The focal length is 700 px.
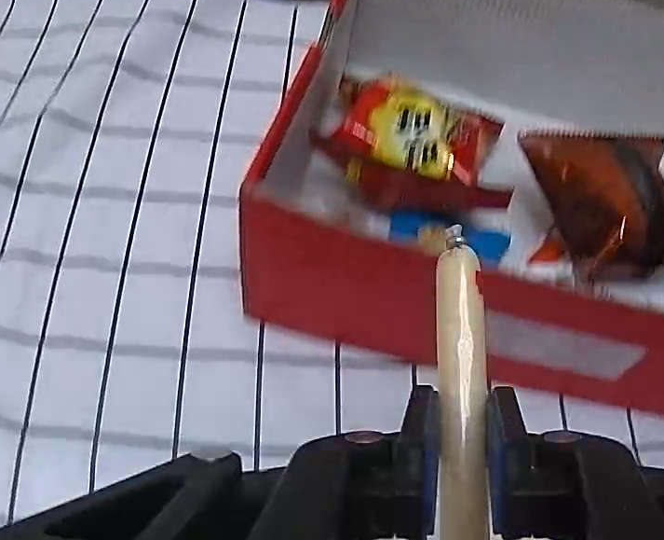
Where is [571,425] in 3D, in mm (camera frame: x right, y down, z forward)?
(120, 81, 335)

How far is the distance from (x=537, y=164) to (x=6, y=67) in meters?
0.356

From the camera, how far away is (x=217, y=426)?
0.322 metres

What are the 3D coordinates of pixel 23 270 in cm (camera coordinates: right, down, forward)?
(-16.9, 0.2, 35.4)

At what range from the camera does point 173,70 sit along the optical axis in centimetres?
44.3

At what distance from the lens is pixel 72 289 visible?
35.2 cm

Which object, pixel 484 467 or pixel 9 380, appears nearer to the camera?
pixel 484 467

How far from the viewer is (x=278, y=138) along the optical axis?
0.947 ft

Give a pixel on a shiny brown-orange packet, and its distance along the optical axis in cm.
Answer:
[609, 203], 32.4 cm

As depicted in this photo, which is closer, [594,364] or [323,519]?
[323,519]

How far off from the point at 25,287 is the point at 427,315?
213 millimetres

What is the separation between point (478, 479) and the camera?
0.413 feet

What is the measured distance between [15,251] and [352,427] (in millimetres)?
206

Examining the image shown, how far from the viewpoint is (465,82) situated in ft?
1.457

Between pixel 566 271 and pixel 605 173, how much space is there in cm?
5.8

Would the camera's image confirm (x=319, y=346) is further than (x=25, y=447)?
Yes

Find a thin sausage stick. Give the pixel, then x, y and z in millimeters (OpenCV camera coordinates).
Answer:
[460, 362], at (25, 18, 135)

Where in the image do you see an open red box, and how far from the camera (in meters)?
(562, 353), 0.297 meters

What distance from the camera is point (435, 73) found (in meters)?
0.445

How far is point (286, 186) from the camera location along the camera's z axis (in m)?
0.339
